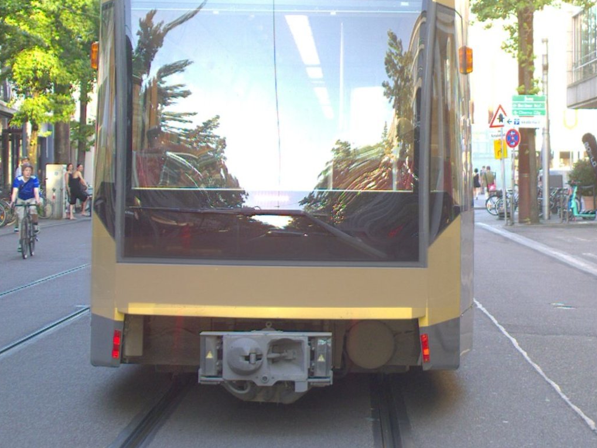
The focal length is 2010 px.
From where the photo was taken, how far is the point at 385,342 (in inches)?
478

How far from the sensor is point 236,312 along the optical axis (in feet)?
37.0

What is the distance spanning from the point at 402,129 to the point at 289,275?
19.3ft

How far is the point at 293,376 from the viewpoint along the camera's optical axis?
11.1 meters

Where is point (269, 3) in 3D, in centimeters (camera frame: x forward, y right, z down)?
(1202, -17, -131)

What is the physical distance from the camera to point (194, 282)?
11448 millimetres

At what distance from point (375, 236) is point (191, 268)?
1069mm

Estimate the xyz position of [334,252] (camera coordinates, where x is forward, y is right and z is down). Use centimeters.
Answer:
(1145, 20, 16)

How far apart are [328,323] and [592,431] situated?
1.85m

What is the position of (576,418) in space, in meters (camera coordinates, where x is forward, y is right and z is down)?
(12.67, 1.75, 1.22)

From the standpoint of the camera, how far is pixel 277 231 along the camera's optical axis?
11.5 meters

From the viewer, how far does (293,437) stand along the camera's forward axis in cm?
1147

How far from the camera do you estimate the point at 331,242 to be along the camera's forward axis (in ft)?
37.9

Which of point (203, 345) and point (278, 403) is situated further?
point (203, 345)

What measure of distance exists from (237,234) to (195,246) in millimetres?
263

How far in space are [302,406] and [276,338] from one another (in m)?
0.41

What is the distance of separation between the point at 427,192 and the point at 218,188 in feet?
6.88

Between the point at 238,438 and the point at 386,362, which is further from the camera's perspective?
the point at 386,362

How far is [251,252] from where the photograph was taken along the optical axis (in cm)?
1142

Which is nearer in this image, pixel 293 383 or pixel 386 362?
pixel 293 383

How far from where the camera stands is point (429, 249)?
11.5m
